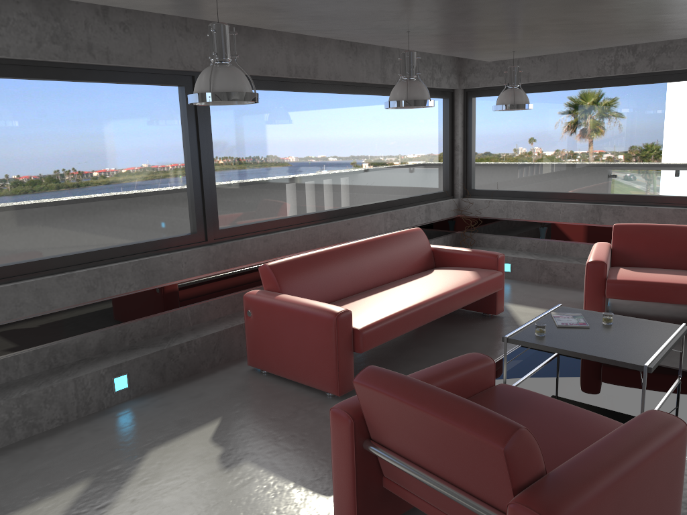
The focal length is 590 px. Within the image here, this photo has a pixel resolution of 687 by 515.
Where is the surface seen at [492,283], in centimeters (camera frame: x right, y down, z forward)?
(144, 25, 574)

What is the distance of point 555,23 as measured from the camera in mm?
4409

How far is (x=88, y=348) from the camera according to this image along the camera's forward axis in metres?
4.51

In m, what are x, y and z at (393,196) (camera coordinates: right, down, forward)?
(0.63, -0.77, 7.48)

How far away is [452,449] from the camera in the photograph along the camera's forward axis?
2.22 meters

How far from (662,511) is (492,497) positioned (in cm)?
79

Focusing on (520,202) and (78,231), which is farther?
(520,202)

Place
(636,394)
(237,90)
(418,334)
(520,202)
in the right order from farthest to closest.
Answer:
(520,202), (418,334), (636,394), (237,90)

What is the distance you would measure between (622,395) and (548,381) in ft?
1.70

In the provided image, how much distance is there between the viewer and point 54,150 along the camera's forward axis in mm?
4313

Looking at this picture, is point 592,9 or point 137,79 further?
point 137,79

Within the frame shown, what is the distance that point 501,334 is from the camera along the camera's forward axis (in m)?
5.60

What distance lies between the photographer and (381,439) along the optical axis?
2634mm

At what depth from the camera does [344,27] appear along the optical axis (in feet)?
14.0

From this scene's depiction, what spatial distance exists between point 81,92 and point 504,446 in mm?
3939

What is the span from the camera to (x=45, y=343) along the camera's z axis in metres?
4.26

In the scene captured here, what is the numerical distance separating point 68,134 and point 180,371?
200 cm

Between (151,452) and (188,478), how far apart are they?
1.38ft

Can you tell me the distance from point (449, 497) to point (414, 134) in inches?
235

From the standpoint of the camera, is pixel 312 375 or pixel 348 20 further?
pixel 312 375

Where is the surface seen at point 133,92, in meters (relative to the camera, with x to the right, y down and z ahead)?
(-1.67, -1.31, 4.72)

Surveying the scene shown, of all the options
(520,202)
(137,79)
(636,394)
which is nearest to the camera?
(636,394)

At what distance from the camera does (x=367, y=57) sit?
660cm
